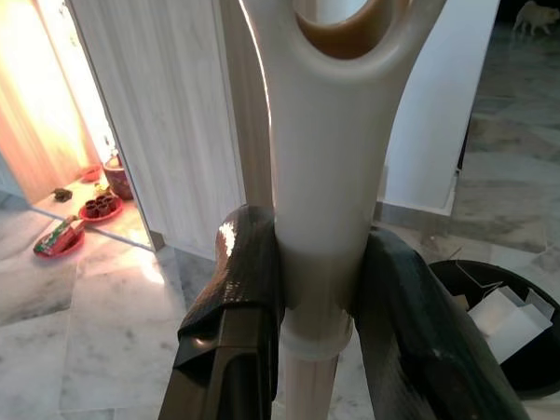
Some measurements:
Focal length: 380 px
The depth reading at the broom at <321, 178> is 2.7 inches.
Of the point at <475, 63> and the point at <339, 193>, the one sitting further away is the point at <475, 63>.
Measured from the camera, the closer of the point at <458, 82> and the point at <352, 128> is the point at <352, 128>.
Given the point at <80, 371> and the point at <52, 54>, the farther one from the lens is the point at <52, 54>.
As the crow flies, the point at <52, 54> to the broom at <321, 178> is 69.9 inches.
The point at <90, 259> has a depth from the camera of 50.8 inches.
